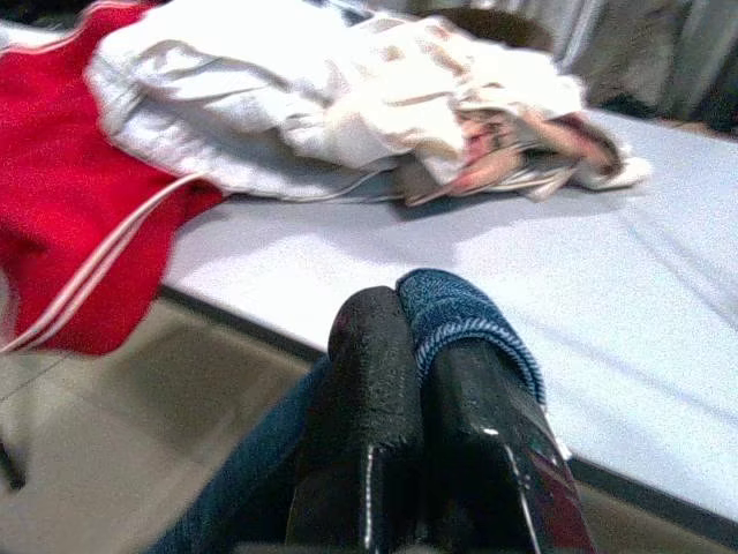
**Question:** ok so the spot at pixel 20,392 and the spot at pixel 366,227, which one is further away from the camera in this shot
Answer in a sentence.
**Answer:** My answer is the spot at pixel 20,392.

**Question:** If I'm looking through this camera, how far away is the spot at pixel 281,199? Tell me briefly.
**Answer:** About 12.7 inches from the camera.

**Question:** Compute the depth of the spot at pixel 603,166 in camera coordinates. Tell me briefly.
**Answer:** Approximately 15.4 inches.

